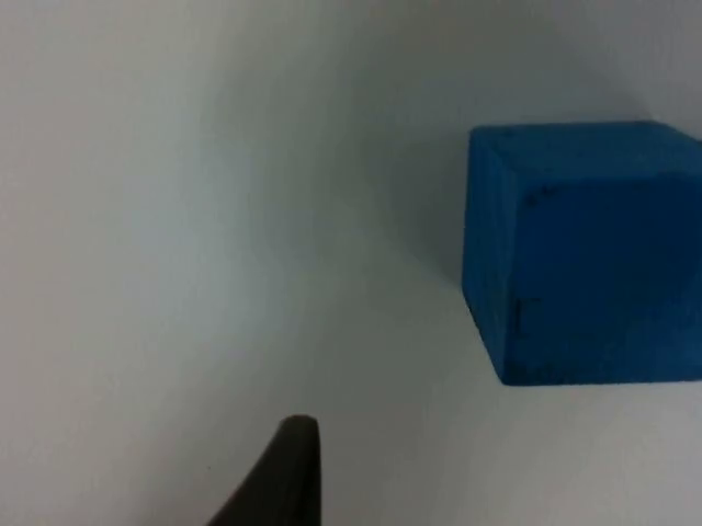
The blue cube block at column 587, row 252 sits 132 mm from the camera.
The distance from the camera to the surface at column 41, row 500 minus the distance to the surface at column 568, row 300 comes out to 84 mm.
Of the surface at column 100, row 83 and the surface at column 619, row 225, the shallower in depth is the surface at column 619, row 225.
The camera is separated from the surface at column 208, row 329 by 194 mm.
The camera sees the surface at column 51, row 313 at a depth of 191 mm.
